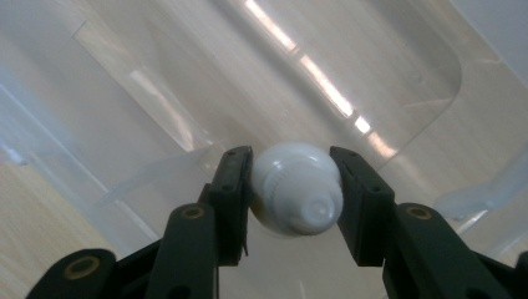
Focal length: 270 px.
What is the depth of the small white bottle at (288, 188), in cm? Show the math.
True span ≈ 2.7 cm
Edge pixels: (253, 188), (340, 188)
Apparent span = 340 - 253 = 87 px
Distance from the camera = focal length · true span / apparent span = 270 · 2.7 / 87 = 8.4 cm
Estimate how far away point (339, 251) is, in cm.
19.3
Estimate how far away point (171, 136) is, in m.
0.190
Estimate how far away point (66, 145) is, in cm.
19.5
